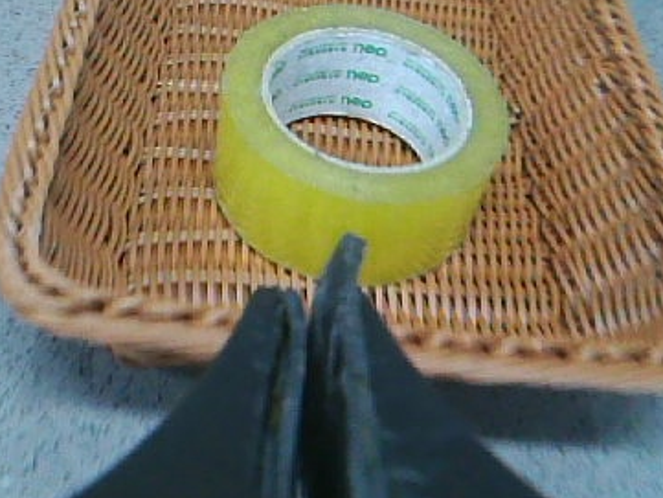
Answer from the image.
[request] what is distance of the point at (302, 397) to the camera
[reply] 11.2 centimeters
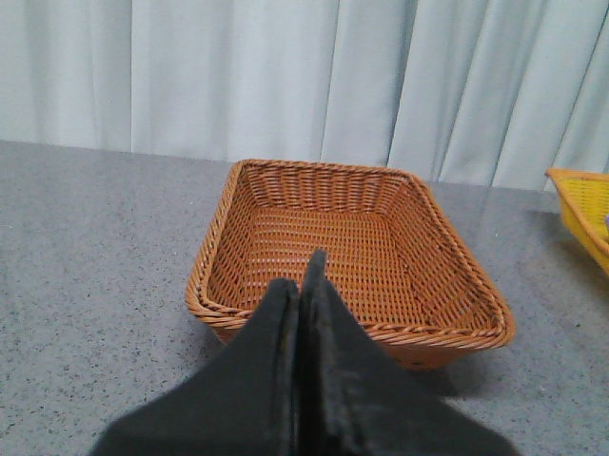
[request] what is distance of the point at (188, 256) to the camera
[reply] 50.3 centimeters
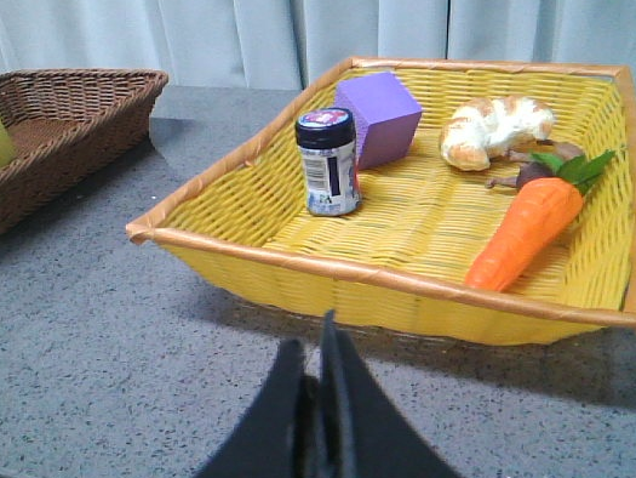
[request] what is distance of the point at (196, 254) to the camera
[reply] 35.2 centimeters
